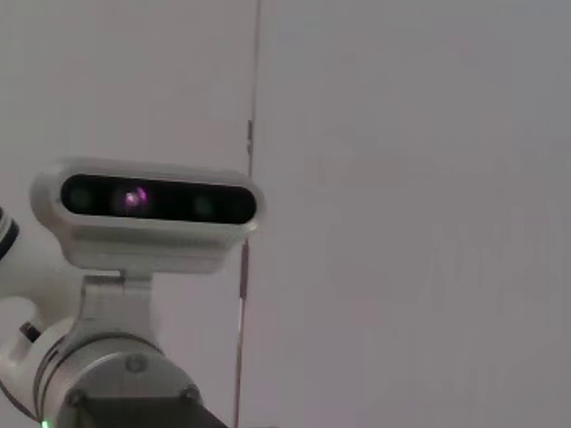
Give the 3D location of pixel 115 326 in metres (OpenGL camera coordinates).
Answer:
(-0.065, -0.043, -0.378)

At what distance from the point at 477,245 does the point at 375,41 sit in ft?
0.56

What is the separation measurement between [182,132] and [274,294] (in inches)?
5.33

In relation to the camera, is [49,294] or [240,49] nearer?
[49,294]

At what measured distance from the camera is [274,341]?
72.1cm

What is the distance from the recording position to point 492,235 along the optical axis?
73.2 cm

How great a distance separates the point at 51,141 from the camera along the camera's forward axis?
2.249 ft

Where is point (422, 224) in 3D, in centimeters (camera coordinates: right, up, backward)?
(10.2, -0.8, -72.5)

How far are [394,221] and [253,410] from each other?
0.571 feet

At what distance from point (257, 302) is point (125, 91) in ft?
0.58

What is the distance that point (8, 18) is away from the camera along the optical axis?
67.3 cm

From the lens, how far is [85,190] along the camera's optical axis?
0.34m

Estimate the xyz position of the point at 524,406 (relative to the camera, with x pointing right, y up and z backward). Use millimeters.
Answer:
(183, -147, -752)

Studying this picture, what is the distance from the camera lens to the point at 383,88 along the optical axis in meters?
0.71

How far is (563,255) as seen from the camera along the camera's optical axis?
741 millimetres

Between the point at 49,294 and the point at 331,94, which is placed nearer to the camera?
the point at 49,294

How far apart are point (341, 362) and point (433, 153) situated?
170mm

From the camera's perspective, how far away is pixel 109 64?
684mm

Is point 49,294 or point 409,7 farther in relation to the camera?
point 409,7

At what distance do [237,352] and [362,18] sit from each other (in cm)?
25.9

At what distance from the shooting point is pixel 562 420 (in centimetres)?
75.6
